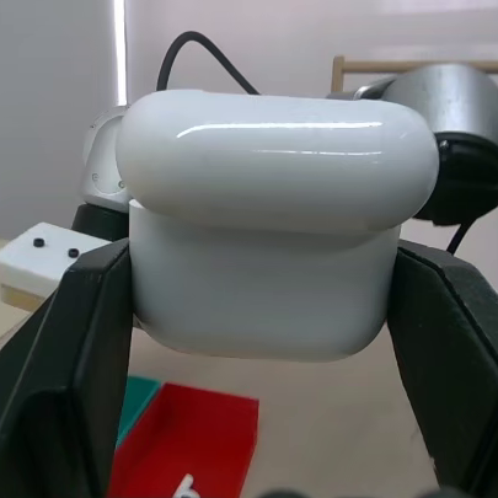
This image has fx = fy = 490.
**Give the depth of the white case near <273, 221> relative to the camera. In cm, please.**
7.9 centimetres

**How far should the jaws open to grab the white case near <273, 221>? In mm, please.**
48 millimetres

